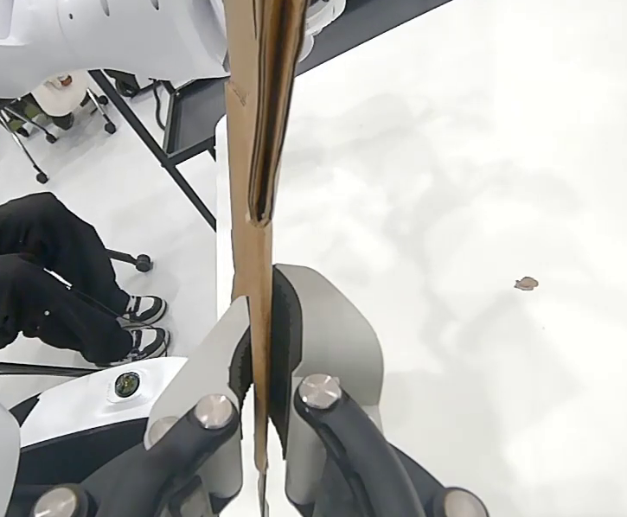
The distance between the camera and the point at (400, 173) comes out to 40.5 cm.
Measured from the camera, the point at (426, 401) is 28.2 cm away.
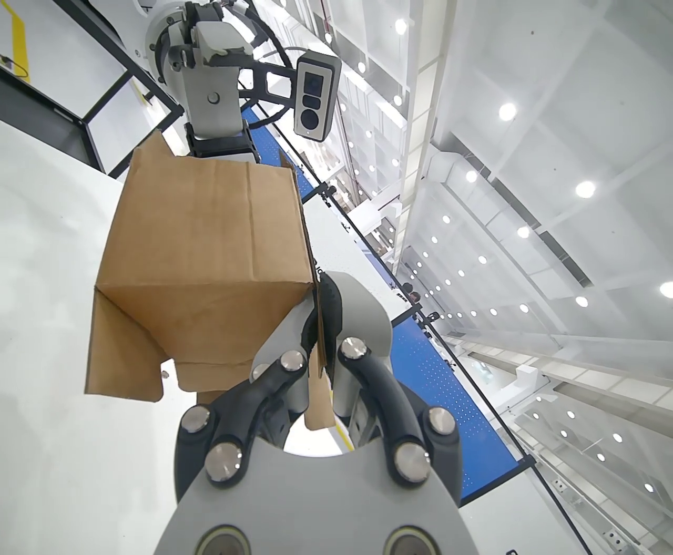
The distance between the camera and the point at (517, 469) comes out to 176.8 cm.
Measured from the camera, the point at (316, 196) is 206.4 cm away.
